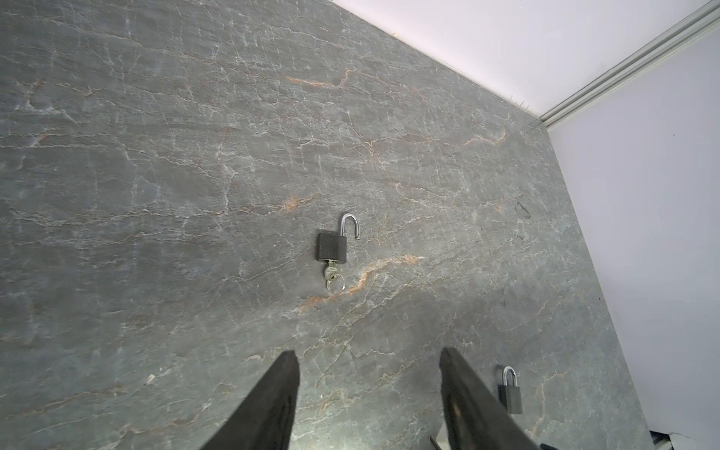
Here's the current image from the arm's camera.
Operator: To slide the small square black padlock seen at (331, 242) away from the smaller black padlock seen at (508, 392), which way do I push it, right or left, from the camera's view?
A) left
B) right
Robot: A) left
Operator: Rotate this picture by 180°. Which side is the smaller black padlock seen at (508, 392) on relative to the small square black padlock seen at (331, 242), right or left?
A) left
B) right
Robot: A) left
